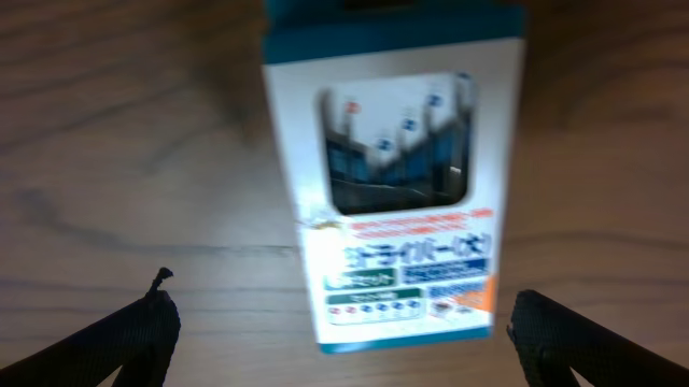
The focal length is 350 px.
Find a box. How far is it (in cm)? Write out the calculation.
Location: (401, 251)
Endpoints: (285, 176), (507, 176)
Apparent span = 507 − 285 = 222 px
Real span ≈ 7.5 cm
Depth = focal length × real span ÷ apparent span = 350 × 7.5 ÷ 222 = 11.8 cm
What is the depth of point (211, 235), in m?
0.150
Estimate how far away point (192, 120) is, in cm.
12.9
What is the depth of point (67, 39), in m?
0.117
